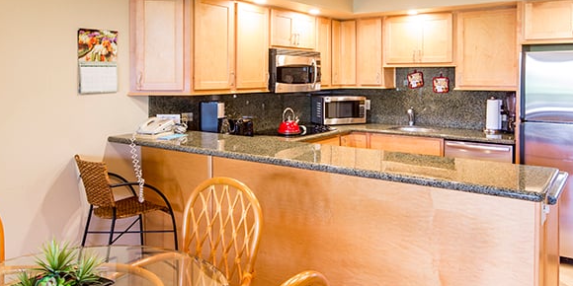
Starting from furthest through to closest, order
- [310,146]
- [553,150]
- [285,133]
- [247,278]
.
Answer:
[285,133]
[553,150]
[310,146]
[247,278]

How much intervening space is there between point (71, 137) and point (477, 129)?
3.52 meters

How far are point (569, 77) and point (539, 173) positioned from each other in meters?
1.76

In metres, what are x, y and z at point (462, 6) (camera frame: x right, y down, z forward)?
(1.56, -1.21, 4.42)

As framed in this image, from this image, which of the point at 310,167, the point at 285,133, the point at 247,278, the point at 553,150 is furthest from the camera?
the point at 285,133

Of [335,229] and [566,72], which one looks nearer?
[335,229]

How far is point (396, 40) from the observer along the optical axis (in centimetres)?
500

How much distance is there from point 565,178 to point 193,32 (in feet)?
8.56

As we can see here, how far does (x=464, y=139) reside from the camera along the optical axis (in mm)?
4318

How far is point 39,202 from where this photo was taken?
3.32 meters

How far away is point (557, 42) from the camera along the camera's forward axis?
3870 mm

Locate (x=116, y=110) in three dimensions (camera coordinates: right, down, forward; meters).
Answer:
(-1.18, -0.23, 3.71)

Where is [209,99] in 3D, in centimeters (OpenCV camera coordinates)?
(-65, -38, 451)

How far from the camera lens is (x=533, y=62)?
3.82 meters

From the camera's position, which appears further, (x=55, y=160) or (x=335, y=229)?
(x=55, y=160)

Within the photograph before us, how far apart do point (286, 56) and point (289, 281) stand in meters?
3.60

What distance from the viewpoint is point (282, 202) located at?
9.29ft

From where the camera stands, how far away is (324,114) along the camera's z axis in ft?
17.0

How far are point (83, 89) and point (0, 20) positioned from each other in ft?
2.03

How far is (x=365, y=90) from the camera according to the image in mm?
5671

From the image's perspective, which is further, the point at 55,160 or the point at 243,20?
the point at 243,20

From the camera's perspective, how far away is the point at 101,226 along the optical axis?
3.72m

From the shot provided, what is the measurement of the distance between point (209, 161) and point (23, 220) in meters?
1.17
